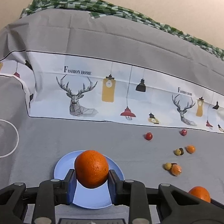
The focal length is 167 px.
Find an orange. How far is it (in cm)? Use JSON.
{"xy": [91, 168], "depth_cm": 13.9}
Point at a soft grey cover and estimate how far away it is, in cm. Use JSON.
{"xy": [35, 145], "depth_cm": 51.7}
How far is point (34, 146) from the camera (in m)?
0.512
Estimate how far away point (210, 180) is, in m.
0.528
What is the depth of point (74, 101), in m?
0.717
